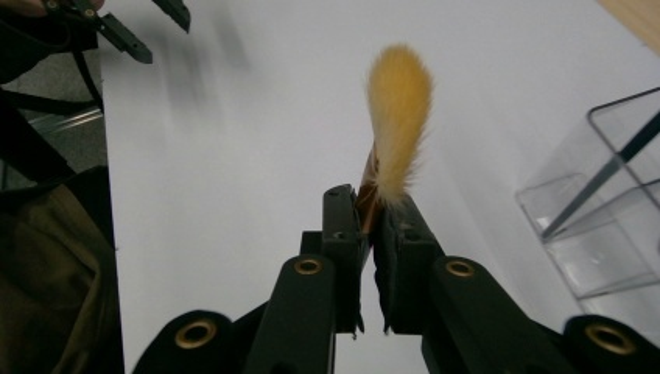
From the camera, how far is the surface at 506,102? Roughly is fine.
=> About 30cm.
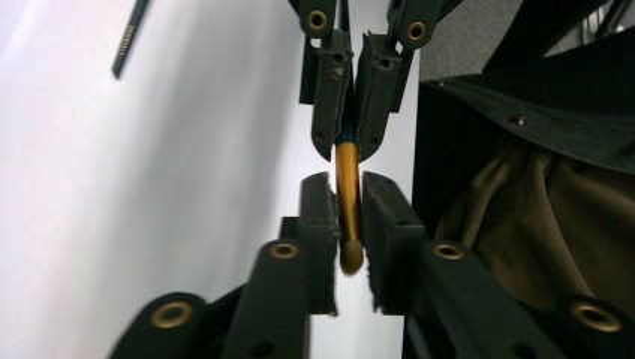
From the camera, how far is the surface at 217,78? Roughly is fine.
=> About 23cm.
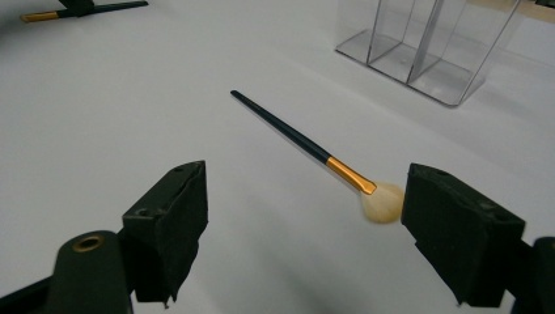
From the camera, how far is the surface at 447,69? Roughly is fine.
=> About 23cm.
